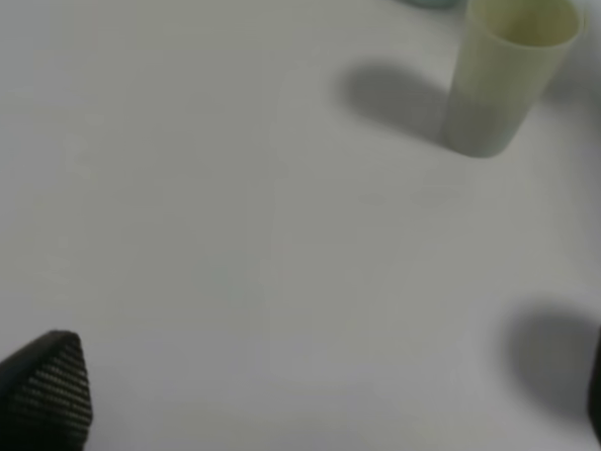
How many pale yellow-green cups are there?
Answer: There is one pale yellow-green cup.
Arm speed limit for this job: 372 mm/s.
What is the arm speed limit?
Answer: 372 mm/s
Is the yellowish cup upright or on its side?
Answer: The yellowish cup is upright.
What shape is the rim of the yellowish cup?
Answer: Round.
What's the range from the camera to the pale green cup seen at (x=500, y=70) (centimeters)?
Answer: 33.8
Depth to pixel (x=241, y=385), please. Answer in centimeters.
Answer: 29.5
